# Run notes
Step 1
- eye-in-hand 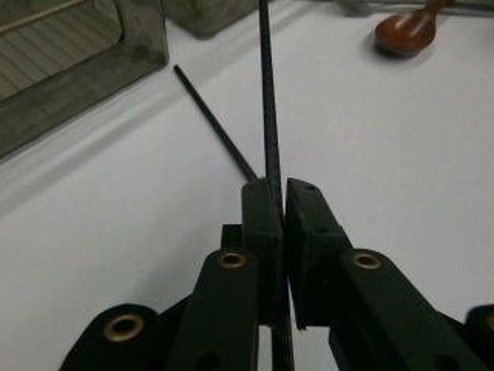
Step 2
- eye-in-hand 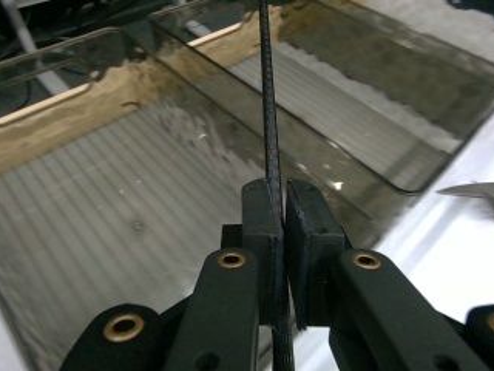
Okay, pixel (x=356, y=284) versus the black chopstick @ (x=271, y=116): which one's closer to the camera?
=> pixel (x=356, y=284)
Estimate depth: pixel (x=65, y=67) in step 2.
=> 10.5 inches
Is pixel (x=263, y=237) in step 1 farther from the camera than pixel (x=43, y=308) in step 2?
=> nope
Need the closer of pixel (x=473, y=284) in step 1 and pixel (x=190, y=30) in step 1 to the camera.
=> pixel (x=473, y=284) in step 1
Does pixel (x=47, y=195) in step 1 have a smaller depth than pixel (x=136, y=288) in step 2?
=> yep
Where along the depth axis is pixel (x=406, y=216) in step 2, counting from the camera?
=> 10.6 inches
